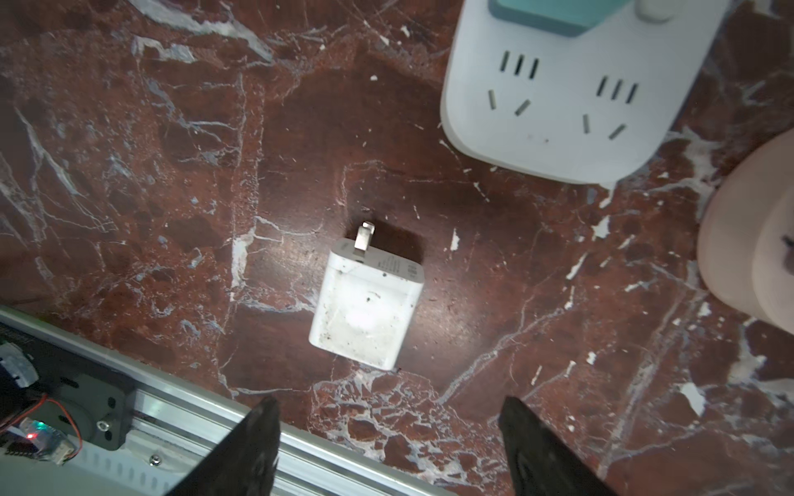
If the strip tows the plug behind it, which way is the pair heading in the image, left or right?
right

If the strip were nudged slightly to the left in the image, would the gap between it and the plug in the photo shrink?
yes

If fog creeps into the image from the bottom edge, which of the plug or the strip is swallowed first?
the plug

